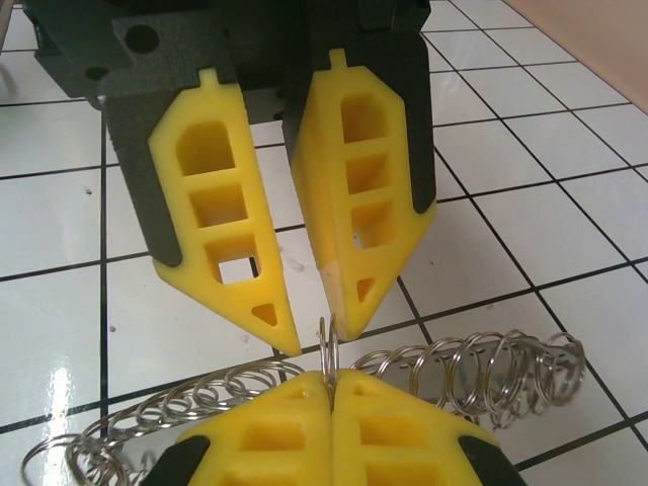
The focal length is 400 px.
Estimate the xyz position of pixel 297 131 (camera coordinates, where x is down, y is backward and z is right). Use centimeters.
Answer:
(-3.4, -11.5, -0.8)

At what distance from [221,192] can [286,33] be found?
0.145 ft

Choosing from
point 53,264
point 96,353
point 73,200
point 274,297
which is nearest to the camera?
point 274,297

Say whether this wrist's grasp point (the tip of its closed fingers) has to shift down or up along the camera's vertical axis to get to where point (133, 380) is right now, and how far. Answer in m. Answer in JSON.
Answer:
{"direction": "down", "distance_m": 0.043}

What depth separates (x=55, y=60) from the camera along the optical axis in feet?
0.310

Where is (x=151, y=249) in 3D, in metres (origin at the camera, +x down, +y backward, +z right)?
(0.000, -0.082, -0.036)

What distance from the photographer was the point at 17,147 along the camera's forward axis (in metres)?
0.335

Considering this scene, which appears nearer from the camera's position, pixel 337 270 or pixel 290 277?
pixel 337 270

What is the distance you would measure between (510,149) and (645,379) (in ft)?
0.779

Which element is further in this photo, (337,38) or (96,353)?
(96,353)

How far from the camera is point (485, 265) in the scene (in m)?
0.312

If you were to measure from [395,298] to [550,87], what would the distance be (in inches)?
15.39

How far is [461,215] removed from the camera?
13.50 inches

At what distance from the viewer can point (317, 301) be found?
10.90 inches

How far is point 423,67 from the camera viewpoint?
3.58 inches

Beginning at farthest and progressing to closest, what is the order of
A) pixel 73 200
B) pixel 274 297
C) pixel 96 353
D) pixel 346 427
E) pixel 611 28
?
pixel 611 28 > pixel 73 200 > pixel 96 353 > pixel 274 297 > pixel 346 427

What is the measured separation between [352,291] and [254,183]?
0.112 ft

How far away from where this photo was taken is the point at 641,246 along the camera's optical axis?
343 millimetres

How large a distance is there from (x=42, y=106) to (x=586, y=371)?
0.500 m

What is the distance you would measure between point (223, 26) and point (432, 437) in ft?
0.285

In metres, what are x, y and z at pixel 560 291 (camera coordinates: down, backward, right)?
(0.034, -0.305, 0.182)

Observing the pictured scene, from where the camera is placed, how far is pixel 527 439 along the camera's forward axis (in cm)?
23.5

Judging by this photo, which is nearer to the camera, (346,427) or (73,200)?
(346,427)

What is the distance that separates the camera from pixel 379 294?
0.098m

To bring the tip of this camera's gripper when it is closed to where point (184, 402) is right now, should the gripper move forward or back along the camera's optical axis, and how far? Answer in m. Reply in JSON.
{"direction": "forward", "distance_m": 0.125}

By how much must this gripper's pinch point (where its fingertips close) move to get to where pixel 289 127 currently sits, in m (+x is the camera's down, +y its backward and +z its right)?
(-0.073, -0.035, -0.013)

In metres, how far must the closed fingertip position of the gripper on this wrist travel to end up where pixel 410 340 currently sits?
0.184
